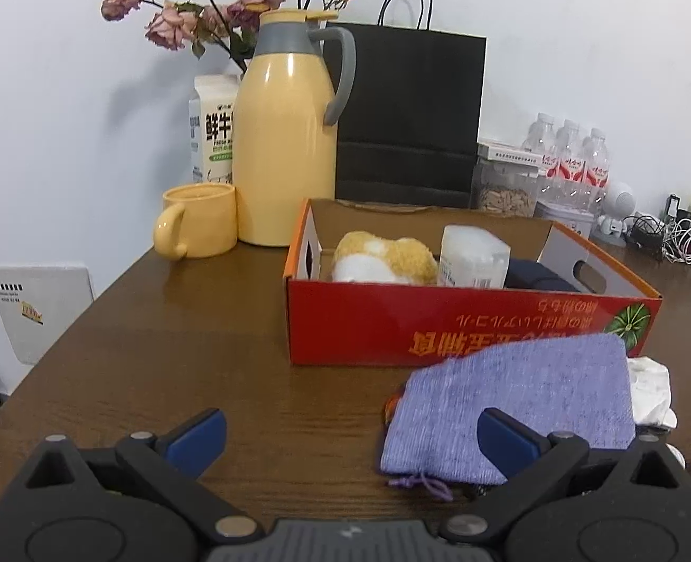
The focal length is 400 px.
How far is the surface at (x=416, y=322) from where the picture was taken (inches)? The depth is 10.7in.
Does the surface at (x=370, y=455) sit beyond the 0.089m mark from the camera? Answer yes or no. yes
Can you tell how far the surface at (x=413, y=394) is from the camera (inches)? The camera is 9.1in from the surface at (x=413, y=394).
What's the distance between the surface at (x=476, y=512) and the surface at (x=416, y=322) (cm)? Somewhere around 21.3cm.
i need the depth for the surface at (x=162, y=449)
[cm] About 9.4cm.
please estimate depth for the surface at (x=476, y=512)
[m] 0.061m, roughly.
